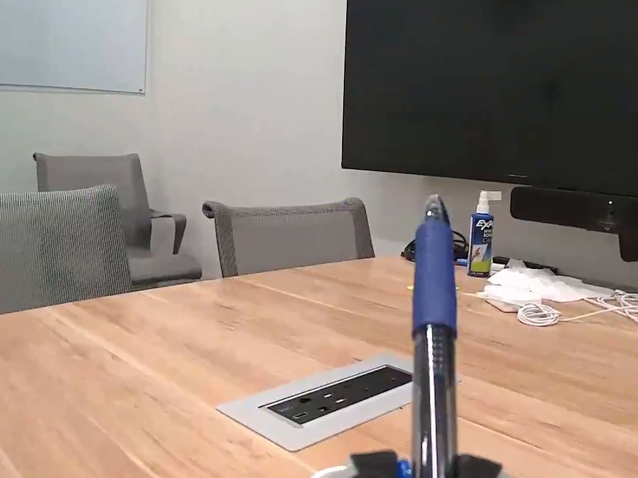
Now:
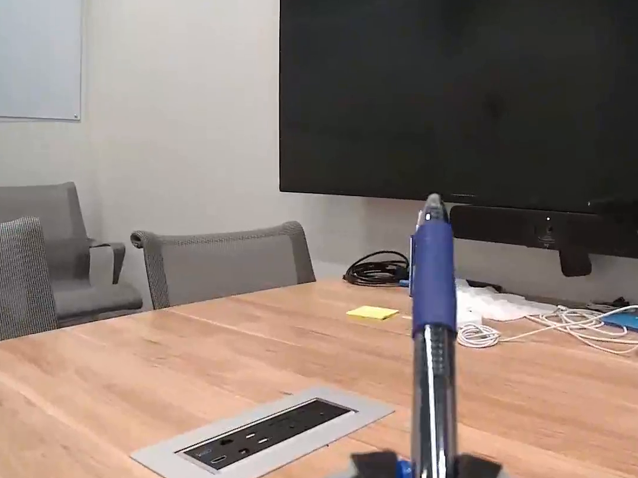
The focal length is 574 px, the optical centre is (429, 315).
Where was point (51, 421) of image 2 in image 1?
[138, 375]
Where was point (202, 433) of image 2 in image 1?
[281, 392]
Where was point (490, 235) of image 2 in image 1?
[550, 217]
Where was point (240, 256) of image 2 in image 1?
[304, 229]
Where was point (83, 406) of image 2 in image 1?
[166, 362]
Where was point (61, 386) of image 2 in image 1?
[143, 344]
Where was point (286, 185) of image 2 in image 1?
[347, 162]
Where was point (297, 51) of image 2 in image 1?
[364, 29]
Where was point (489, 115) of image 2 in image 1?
[555, 97]
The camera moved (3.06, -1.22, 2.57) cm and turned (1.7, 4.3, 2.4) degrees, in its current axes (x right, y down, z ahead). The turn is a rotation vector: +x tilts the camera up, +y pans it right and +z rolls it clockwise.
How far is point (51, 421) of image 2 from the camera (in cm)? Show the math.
In image 1: (138, 375)
Lens distortion: too large to triangulate
Depth ≈ 55.5 cm
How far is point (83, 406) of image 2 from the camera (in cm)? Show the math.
In image 1: (166, 362)
Lens distortion: too large to triangulate
Depth ≈ 60.3 cm
